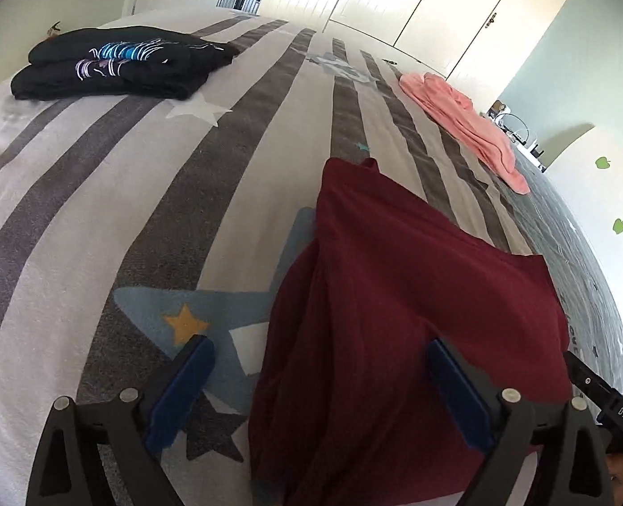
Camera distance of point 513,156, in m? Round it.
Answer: 0.53 metres
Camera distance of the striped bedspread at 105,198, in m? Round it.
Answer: 0.13 metres
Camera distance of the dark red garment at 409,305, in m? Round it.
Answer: 0.13 metres
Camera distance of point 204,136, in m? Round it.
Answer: 0.19 metres
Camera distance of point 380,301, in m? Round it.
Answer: 0.12 metres
